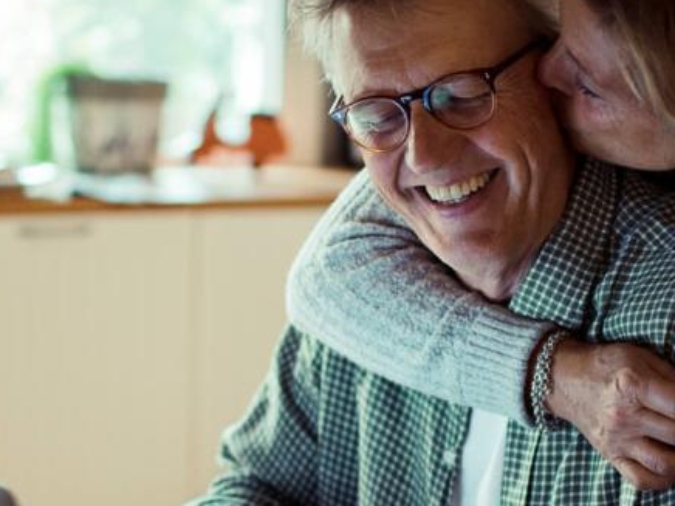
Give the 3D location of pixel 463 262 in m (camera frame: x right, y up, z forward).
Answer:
(0.11, -0.01, 1.61)

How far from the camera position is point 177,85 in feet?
15.2

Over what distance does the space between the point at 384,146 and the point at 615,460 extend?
34 cm

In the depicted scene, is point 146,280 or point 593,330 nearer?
point 593,330

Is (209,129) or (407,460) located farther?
(209,129)

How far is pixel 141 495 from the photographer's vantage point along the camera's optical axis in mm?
4013

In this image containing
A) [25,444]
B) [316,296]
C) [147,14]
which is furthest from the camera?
[147,14]

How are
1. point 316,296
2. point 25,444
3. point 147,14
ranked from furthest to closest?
point 147,14, point 25,444, point 316,296

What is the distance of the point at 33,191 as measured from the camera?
3.92m

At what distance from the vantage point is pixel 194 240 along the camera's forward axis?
3.96 meters

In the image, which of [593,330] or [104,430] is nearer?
[593,330]

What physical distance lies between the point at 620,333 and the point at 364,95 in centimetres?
29

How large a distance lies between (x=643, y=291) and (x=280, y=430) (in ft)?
1.55

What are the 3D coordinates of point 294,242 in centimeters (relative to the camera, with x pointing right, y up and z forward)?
(-9, 2, 408)

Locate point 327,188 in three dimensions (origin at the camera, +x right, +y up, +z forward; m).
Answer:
(-0.02, 0.15, 4.20)

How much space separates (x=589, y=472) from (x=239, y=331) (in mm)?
2595

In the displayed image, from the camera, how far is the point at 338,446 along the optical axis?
179 centimetres

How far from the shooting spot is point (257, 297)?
4073 millimetres

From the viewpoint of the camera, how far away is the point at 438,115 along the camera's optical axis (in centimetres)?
151

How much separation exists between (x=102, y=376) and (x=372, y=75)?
2481mm

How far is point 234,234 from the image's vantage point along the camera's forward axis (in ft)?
13.1

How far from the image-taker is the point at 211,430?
13.4 ft

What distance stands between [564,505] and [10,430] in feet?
8.10
